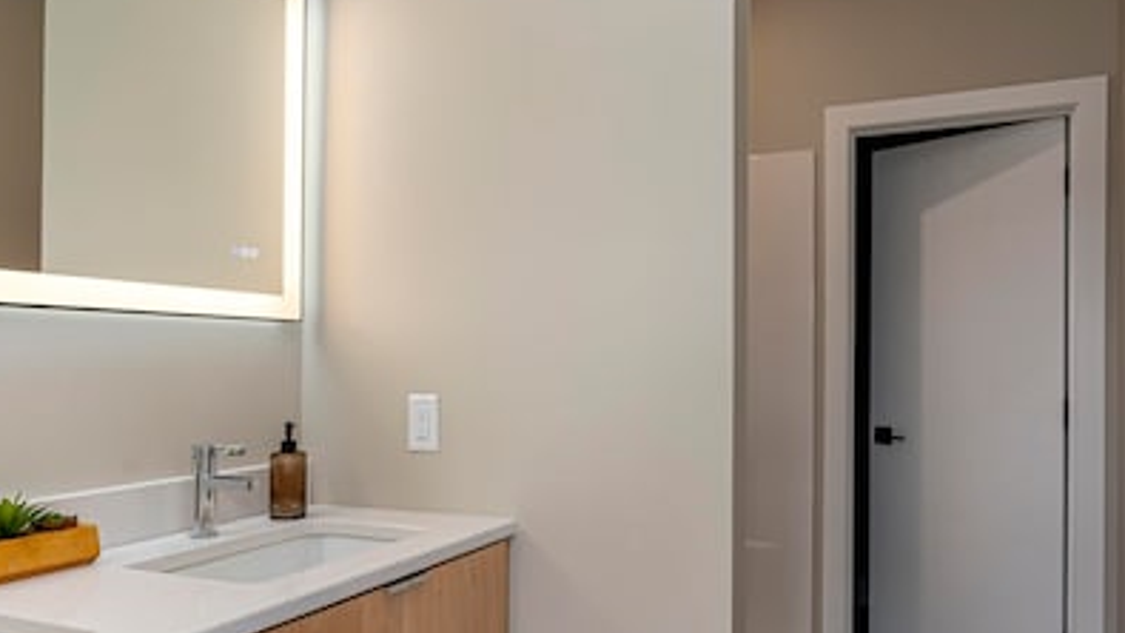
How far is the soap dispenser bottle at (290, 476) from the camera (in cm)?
180.6
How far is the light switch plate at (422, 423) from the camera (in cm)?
182.2
